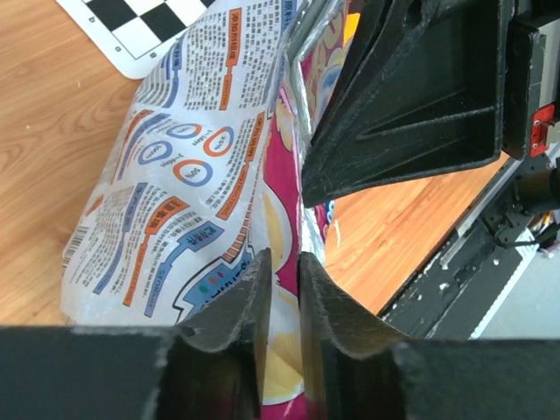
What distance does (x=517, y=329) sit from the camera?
1.805 feet

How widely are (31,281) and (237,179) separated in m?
0.24

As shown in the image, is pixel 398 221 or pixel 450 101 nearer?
pixel 450 101

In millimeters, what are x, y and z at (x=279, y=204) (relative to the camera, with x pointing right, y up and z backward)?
(0, 2, -166)

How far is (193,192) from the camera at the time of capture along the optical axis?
22.8 centimetres

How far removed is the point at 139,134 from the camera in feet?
0.94

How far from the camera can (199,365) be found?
40 millimetres

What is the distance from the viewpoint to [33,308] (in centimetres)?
34.1

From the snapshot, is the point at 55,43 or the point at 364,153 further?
the point at 55,43

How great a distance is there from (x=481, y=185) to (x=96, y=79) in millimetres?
539

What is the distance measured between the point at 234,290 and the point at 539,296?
2.120 ft

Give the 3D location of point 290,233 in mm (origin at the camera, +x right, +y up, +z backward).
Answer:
(4, -10, -160)

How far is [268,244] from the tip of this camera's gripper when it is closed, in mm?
26

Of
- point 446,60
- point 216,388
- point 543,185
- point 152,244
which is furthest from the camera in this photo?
point 543,185

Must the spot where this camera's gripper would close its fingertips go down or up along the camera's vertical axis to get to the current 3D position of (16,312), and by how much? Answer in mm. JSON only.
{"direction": "down", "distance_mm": 72}

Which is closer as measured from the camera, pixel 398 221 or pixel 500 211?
pixel 398 221

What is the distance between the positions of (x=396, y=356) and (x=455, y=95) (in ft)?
0.43

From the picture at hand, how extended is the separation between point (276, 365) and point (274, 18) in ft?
0.69

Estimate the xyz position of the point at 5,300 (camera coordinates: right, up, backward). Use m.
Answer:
(-0.241, -0.080, -0.335)

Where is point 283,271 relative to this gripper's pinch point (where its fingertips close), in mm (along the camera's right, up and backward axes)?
(0, -7, -10)

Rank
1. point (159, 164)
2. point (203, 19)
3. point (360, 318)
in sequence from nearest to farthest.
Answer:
1. point (360, 318)
2. point (159, 164)
3. point (203, 19)

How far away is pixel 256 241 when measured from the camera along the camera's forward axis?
0.626 ft

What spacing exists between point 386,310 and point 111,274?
364 millimetres

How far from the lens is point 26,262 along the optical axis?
0.34 metres

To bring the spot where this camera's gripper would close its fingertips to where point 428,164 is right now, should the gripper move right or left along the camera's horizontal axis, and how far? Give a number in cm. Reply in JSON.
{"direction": "right", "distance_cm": 5.8}

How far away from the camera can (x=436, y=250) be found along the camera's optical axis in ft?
1.73

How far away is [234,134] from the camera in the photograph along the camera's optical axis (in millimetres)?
248
